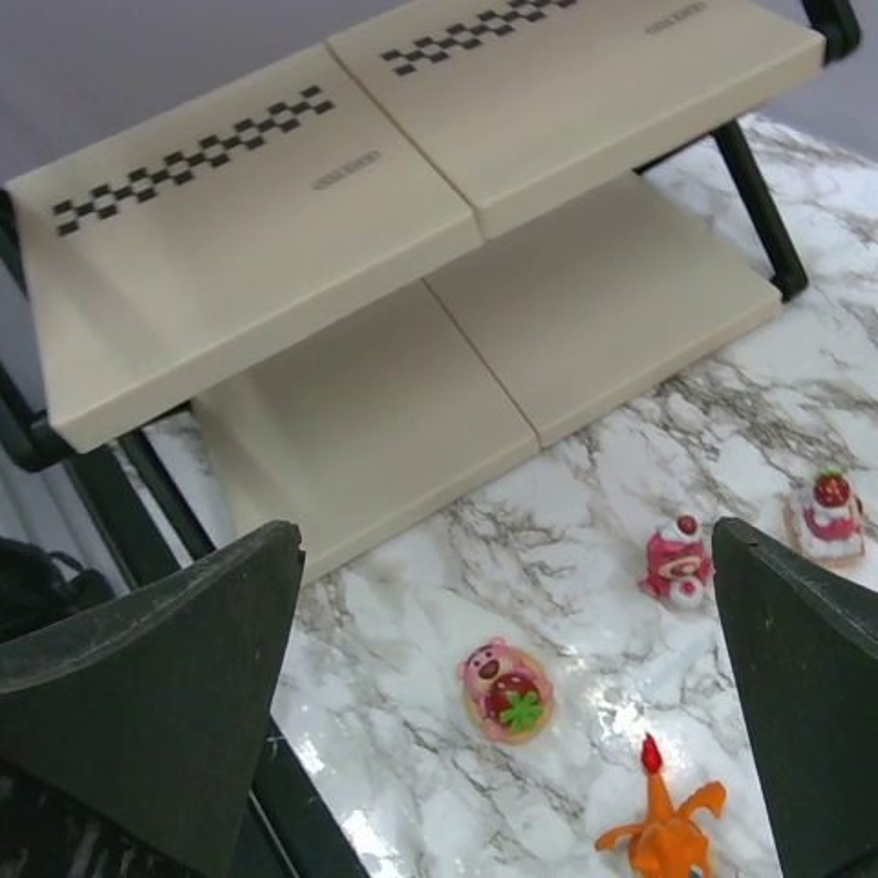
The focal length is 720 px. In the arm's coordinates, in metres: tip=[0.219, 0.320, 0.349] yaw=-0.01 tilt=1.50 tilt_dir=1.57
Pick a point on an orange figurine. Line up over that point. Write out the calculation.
Orange figurine: pixel (666, 849)
Going straight down, the gripper lands at: (609, 809)
Gap right in the picture ≈ 0.029 m
Gap up in the picture ≈ -0.029 m
Picture right, in the arm's axes = (cos(yaw), sin(yaw)) = (cos(-0.01), sin(-0.01)) = (1.000, -0.010)
Picture up, in the arm's axes = (-sin(yaw), cos(yaw)) = (0.010, 1.000)
Move = gap right · picture right + gap up · picture up = 0.029 · (1.000, -0.010) + (-0.029) · (0.010, 1.000) = (0.029, -0.029) m
Target = tip + move = (0.219, 0.320) + (0.029, -0.029) = (0.248, 0.291) m
Length of the move = √(0.029² + (-0.029)²) = 0.041 m
Lined up to begin with (within 0.02 m)? 0.041 ≥ 0.02, so no
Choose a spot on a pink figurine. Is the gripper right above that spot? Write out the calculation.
Pink figurine: pixel (679, 577)
Going straight down, the gripper lands at: (609, 809)
Gap right in the picture ≈ 0.056 m
Gap up in the picture ≈ 0.126 m
Picture right, in the arm's axes = (cos(yaw), sin(yaw)) = (cos(-0.01), sin(-0.01)) = (1.000, -0.010)
Picture up, in the arm's axes = (-sin(yaw), cos(yaw)) = (0.010, 1.000)
Move = gap right · picture right + gap up · picture up = 0.056 · (1.000, -0.010) + 0.126 · (0.010, 1.000) = (0.057, 0.125) m
Target = tip + move = (0.219, 0.320) + (0.057, 0.125) = (0.276, 0.445) m
Length of the move = √(0.057² + 0.125²) = 0.137 m
Lined up (within 0.02 m)? 0.137 ≥ 0.02, so no
